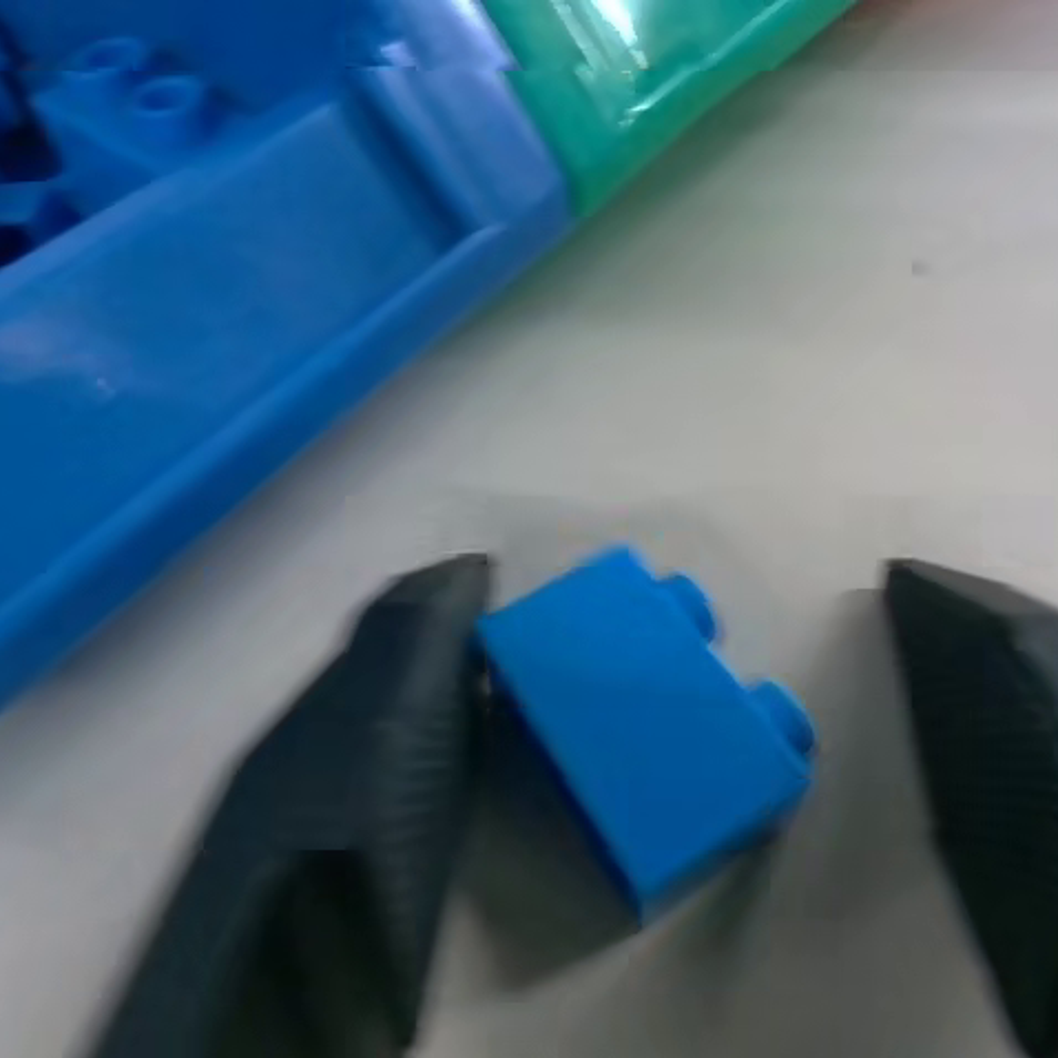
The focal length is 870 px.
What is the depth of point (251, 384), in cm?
8.4
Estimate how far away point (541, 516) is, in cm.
11.5
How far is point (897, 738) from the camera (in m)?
0.096
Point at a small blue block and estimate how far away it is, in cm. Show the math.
Location: (680, 762)
Edge pixels: (558, 770), (727, 667)
Span in the image = √((727 - 558)² + (770 - 667)²) = 198 px
Actual span ≈ 2.0 cm
Distance from the camera = focal length × actual span / span in the image = 870 × 2.0 / 198 = 8.8 cm
